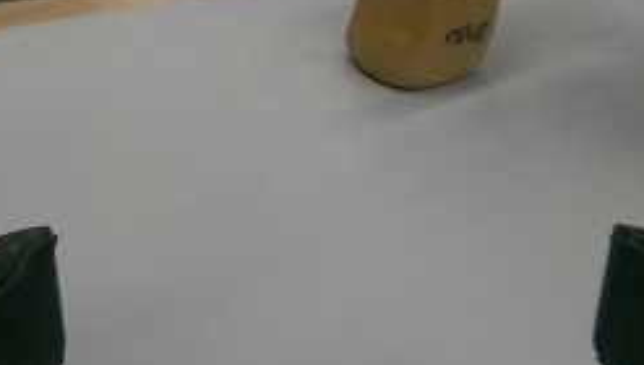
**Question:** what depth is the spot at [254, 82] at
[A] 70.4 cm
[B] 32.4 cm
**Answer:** B

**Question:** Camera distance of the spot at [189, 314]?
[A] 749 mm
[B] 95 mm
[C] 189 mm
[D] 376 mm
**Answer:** C

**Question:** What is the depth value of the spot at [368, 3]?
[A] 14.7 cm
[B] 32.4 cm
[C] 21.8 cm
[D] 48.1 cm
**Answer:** B

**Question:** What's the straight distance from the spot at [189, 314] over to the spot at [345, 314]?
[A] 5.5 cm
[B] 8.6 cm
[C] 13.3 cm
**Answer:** A

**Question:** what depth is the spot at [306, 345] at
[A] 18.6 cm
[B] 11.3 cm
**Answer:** A

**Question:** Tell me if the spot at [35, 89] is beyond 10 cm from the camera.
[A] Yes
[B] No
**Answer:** A

